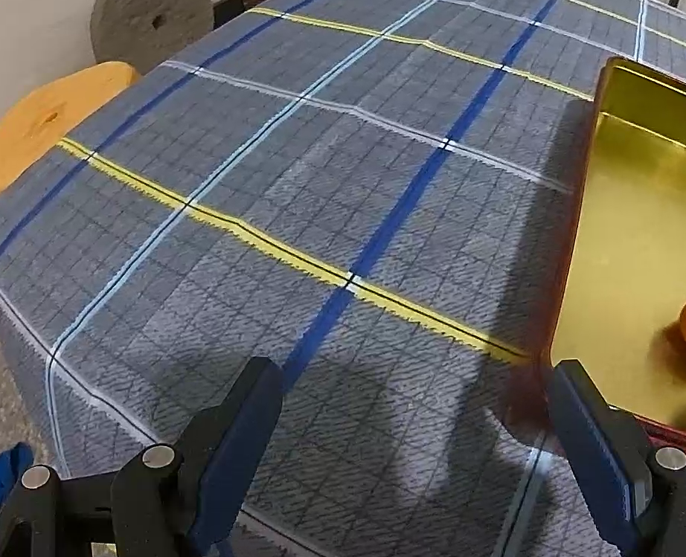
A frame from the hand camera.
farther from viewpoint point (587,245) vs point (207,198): point (207,198)
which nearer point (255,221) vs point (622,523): point (622,523)
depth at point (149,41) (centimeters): 126.2
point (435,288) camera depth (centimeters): 20.1
